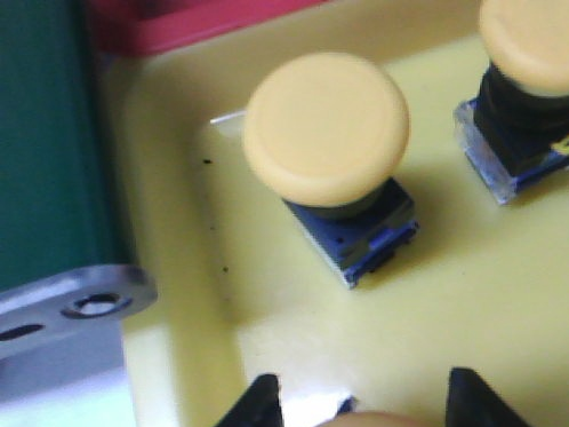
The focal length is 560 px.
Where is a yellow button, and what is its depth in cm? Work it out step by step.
Position in the image: (326, 120)
Opposite edges: (243, 129), (408, 129)
Apparent size = 408 - 243 = 165 px
True size ≈ 3.7 cm
Depth = focal length · true size / apparent size = 560 · 3.7 / 165 = 12.6 cm
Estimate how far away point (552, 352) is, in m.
0.18
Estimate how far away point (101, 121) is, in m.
0.15
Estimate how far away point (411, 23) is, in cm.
20.8
